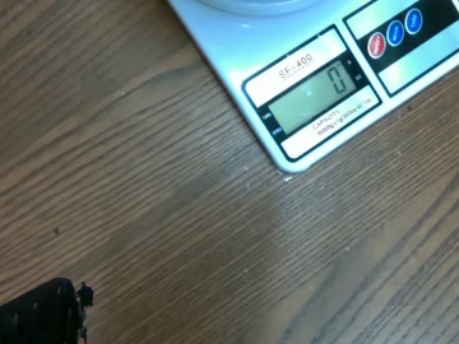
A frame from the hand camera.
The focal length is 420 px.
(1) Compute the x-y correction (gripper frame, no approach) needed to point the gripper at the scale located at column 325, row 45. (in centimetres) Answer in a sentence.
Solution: To center the scale located at column 325, row 45 on the tool axis, the gripper moves 2.5 centimetres right and 2.3 centimetres up.
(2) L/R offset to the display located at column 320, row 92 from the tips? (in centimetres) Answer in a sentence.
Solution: To be in line with the display located at column 320, row 92, the fingertips should slide 2.2 centimetres right.
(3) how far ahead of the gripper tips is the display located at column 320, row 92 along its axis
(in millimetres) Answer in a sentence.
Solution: Looking down the gripper's axis, the fingertips are behind the display located at column 320, row 92 by 168 millimetres.
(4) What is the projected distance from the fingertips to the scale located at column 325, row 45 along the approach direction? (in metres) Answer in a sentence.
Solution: The along-axis distance from the fingertips to the scale located at column 325, row 45 works out to 0.179 metres.
